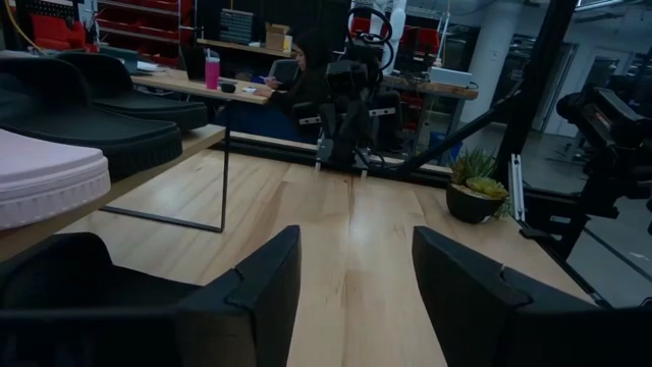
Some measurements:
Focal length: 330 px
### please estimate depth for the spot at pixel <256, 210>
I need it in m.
I'd estimate 0.532 m.

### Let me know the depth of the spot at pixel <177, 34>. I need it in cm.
453.7 cm, roughly.

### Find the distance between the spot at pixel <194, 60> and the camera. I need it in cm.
Depth: 238.1 cm.

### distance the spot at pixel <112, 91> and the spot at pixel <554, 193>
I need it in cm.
Roughly 91.3 cm.

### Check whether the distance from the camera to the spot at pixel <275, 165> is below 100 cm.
yes

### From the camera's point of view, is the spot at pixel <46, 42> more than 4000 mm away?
no

